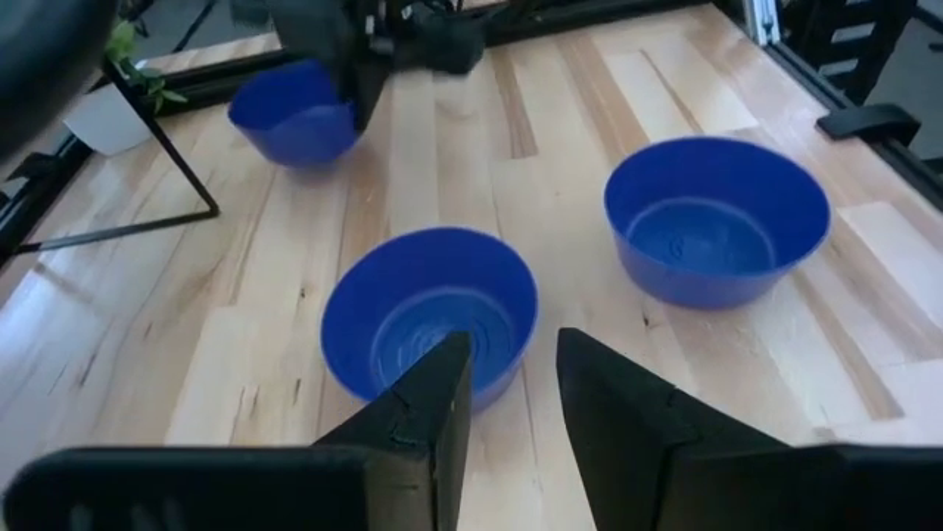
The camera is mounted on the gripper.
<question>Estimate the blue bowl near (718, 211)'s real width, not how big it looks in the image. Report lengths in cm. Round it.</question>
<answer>Approx. 12 centimeters</answer>
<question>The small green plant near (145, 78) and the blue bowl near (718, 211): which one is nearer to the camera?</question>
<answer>The blue bowl</answer>
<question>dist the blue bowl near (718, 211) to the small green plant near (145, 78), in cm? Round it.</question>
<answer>Approx. 64 centimeters</answer>
